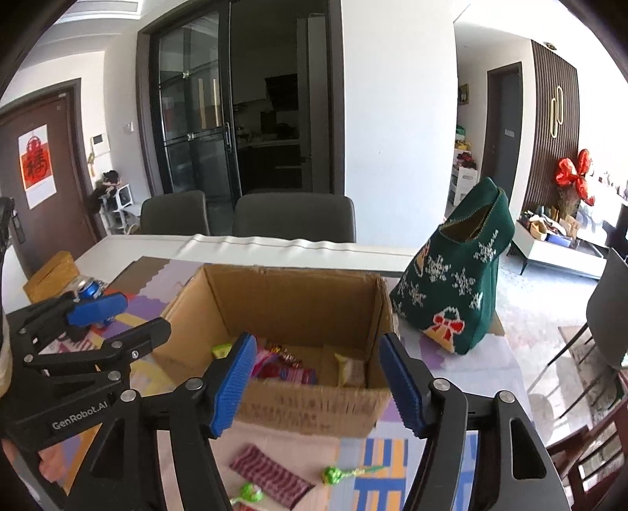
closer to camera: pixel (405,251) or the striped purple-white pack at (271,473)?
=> the striped purple-white pack at (271,473)
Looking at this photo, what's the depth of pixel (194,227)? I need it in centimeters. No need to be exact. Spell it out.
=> eighty-two centimetres
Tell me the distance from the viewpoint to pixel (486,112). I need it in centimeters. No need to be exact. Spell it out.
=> two hundred eight centimetres
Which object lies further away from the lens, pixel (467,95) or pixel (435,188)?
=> pixel (467,95)
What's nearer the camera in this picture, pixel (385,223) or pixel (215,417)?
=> pixel (215,417)
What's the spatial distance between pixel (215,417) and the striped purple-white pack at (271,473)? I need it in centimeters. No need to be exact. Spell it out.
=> twenty-three centimetres
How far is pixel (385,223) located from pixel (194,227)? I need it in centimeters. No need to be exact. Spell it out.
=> one hundred three centimetres
